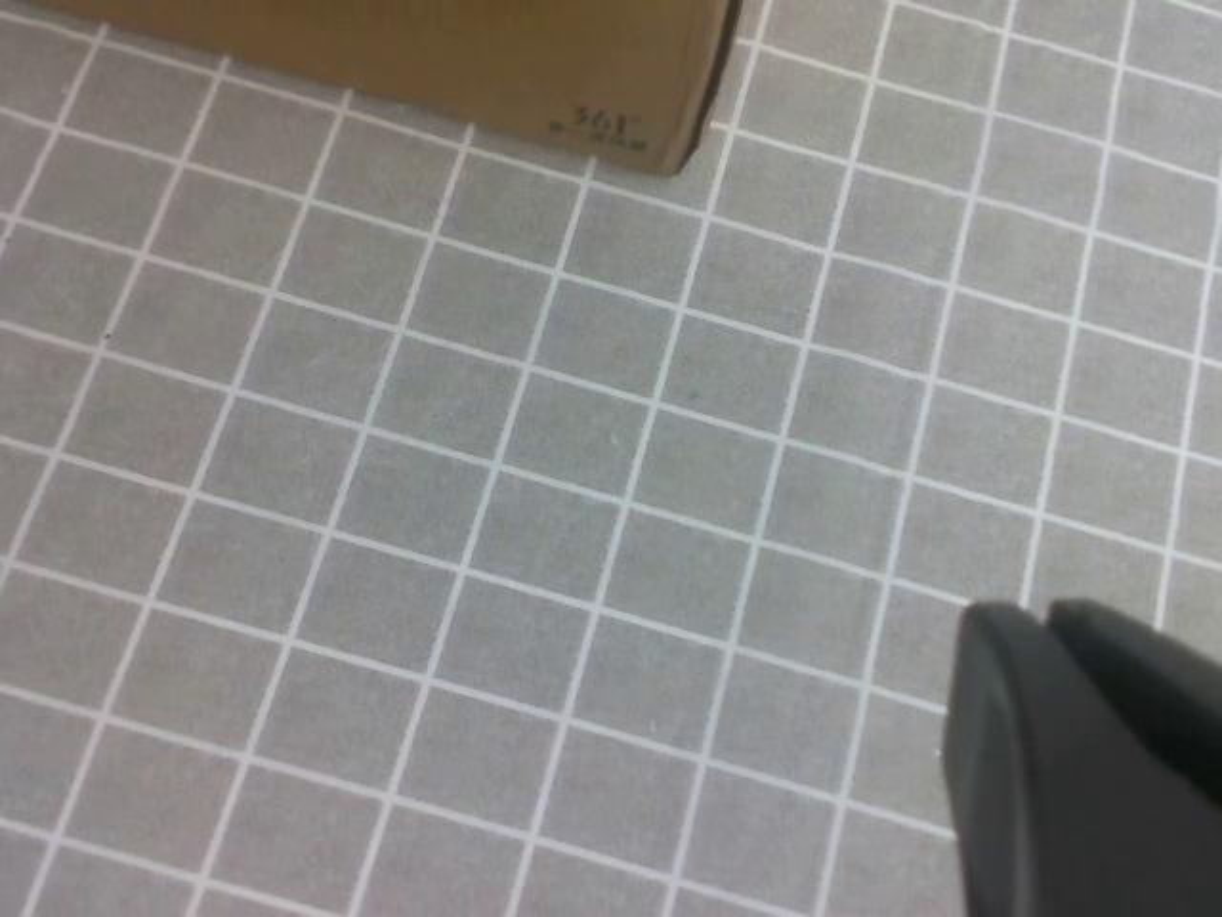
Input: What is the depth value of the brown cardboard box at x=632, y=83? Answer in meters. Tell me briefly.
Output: The depth is 0.391 m.
